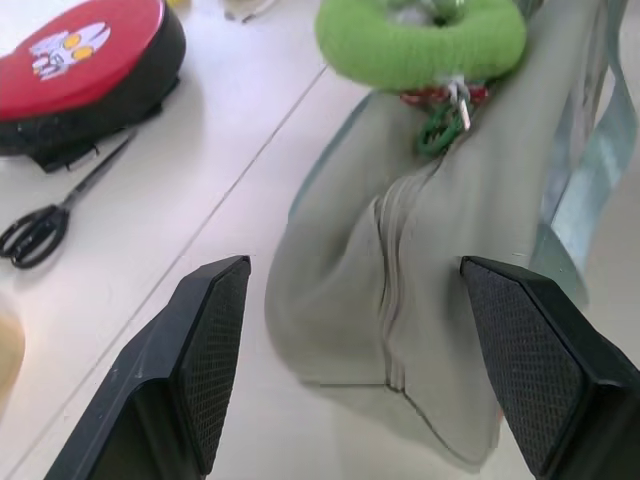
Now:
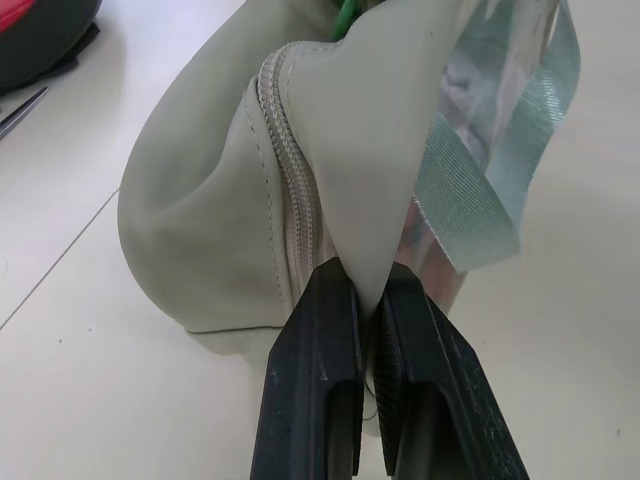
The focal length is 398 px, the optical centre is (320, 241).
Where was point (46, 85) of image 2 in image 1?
[135, 130]
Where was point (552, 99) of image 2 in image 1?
[610, 157]
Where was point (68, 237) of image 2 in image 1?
[164, 267]
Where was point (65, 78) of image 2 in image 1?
[152, 123]
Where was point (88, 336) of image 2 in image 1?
hidden
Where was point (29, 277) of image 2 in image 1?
[133, 302]
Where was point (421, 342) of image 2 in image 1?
on the gripper
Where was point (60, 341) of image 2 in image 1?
hidden
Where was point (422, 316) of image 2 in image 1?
on the gripper
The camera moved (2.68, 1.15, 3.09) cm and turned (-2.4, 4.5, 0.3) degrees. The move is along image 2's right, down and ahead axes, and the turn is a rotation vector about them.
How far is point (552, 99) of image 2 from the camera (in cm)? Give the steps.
Same point in image 1: (610, 157)
Lens distortion: small
Corrected for the turn = (610, 157) rotated by (2.4, -4.5, -0.3) degrees = (567, 143)
Parallax in y = 143 - 99 = 44 px
Pixels from centre = 143 - 241 = -98 px
Depth = (focal length · move down - pixels from centre · move ahead) / parallax = (398 · 1.15 - (-98) · 3.09) / 44 = (457.7 - (-302.82)) / 44 = 760.52 / 44 = 17.3 cm
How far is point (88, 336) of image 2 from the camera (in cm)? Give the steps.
Same point in image 1: hidden, so can't triangulate
Estimated depth ≈ 22.9 cm
